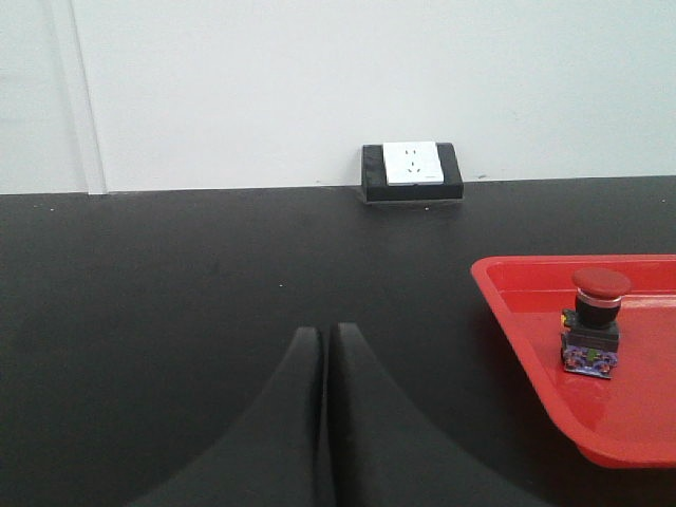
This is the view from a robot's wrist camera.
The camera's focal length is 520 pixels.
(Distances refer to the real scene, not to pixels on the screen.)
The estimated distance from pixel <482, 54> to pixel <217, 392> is 657 mm.
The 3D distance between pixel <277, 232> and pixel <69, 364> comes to 320 mm.
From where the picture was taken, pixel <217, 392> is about 392 mm away.
